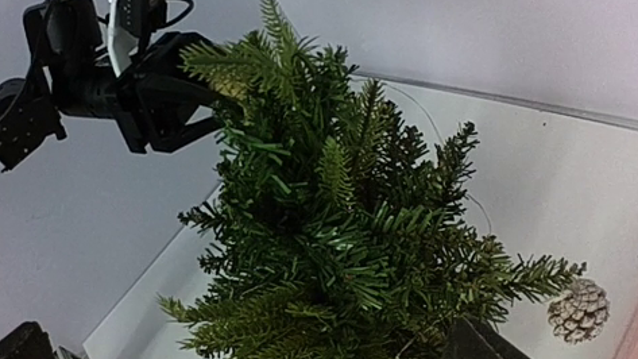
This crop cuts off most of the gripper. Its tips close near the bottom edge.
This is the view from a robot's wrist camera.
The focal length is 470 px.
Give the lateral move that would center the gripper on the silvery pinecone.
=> right by 7.9 inches
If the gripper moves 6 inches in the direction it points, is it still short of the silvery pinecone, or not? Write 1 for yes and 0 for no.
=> 0
